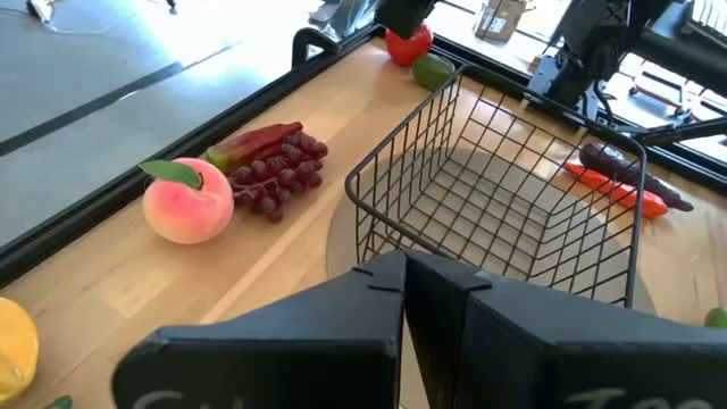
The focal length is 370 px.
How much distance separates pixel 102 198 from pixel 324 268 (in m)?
0.23

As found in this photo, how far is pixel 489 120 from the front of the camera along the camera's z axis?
24.21 inches

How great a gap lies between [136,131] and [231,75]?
0.65 metres

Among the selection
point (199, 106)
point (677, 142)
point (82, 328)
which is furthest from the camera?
point (199, 106)

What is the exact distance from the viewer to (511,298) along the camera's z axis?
0.06 meters

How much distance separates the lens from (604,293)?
41.2 cm

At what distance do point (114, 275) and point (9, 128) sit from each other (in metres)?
1.72

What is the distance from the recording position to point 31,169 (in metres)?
1.36

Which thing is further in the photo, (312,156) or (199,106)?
(199,106)

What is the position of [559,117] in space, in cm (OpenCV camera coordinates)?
(34.1, -15.9, 64.6)

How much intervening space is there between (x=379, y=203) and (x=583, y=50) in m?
0.42

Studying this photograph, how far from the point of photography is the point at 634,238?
29.9 cm

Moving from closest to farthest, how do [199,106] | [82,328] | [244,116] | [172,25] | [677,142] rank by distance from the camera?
[82,328]
[244,116]
[677,142]
[199,106]
[172,25]

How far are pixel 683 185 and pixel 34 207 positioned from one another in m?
1.80

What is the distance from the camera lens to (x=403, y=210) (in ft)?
1.46

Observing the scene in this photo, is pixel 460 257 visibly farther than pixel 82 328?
Yes

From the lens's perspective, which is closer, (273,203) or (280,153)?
(273,203)

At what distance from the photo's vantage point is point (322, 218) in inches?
16.28

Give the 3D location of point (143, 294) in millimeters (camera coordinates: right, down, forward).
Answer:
(-196, 76, 320)

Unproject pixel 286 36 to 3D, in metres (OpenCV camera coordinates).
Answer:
(-0.540, -1.156, 2.478)

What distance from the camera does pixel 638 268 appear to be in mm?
454

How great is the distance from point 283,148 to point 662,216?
55.0 centimetres

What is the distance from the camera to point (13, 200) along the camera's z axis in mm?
1259
